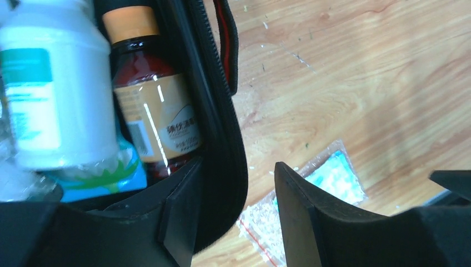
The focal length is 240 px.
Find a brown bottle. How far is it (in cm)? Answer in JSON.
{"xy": [149, 84], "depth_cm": 13.3}
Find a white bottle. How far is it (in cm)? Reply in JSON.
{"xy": [54, 47], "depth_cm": 10.5}
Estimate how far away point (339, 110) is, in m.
0.236
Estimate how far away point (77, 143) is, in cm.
11.4
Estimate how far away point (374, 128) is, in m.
0.255
